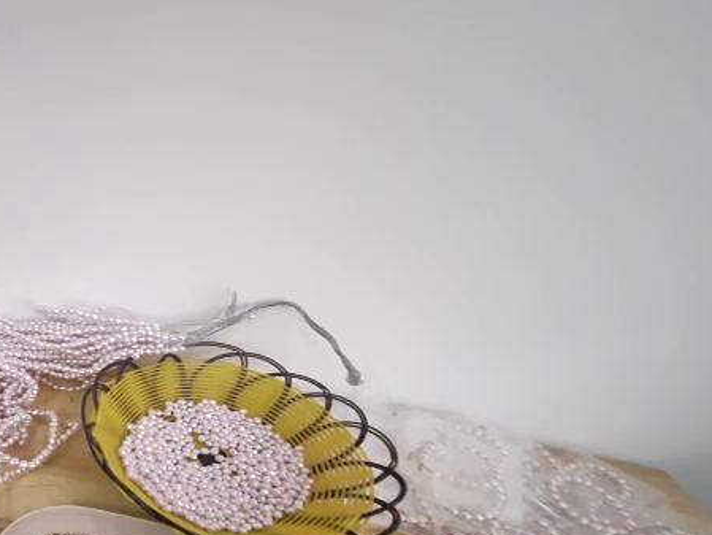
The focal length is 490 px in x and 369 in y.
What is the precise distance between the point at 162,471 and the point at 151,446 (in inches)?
1.04

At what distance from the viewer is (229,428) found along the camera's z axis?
37.4cm

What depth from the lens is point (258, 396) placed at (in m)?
0.408

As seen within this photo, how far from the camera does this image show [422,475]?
422 millimetres

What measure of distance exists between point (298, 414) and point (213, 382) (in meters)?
0.073

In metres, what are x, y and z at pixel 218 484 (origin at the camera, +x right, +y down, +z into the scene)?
(-0.070, 0.189, 0.314)

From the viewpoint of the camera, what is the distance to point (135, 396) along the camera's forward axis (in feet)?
1.132

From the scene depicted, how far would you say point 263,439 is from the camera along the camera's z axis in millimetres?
380

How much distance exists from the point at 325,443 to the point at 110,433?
0.539 feet

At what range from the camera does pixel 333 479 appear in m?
0.358

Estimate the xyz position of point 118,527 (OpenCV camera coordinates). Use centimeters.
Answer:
(-11.8, 20.6, 25.1)

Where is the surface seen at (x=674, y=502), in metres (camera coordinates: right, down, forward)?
(0.256, 0.273, 0.562)

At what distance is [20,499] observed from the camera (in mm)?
239

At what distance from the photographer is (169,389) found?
37.6 cm

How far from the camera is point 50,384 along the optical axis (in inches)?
13.54
